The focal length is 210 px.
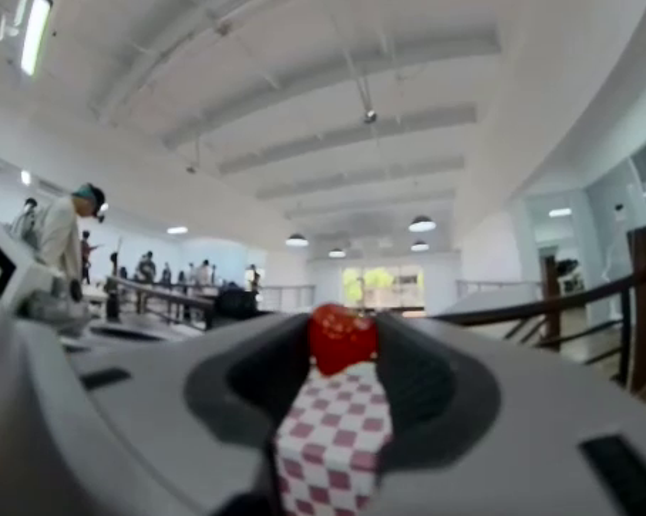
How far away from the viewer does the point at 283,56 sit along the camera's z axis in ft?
6.349

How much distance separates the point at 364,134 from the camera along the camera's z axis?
3.463m

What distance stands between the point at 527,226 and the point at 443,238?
3.841 metres

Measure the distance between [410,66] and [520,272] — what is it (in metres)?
3.563

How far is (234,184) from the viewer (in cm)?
567.8

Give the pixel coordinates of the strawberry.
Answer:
(343, 339)

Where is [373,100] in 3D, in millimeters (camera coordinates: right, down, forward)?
(773, -2430, 2683)

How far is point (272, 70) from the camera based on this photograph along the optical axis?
215.4 centimetres

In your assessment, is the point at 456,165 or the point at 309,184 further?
the point at 309,184

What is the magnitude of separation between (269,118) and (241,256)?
4438mm

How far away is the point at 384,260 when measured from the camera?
6866 mm

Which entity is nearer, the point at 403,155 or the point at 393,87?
the point at 393,87

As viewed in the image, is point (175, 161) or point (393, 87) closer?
point (393, 87)

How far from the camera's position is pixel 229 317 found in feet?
4.398

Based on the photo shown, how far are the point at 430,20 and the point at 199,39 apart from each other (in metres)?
2.582

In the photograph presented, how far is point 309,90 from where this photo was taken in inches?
89.57

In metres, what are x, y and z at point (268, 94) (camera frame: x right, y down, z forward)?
(-0.859, -2.337, 2.513)

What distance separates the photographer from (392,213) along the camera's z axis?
21.062 feet
